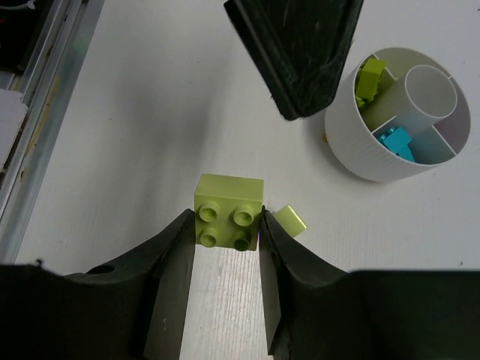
Operator: width of the lime-green brick near column 370, row 74? Measure in cm. Just the number.
Robot: 2.4
Operator: What gripper opening do I need for the lime-green lego near column 229, row 202? Measure in cm. Just the number.
Robot: 3.0
Operator: What is the Euclidean distance between the lime-green lego near column 229, row 202 and the lime-green brick near column 370, row 74? Measure in cm. Just the number.
Robot: 27.0
Operator: How far does the lime-green brick near column 370, row 74 extend at its longest? Measure in cm. Just the number.
Robot: 4.5
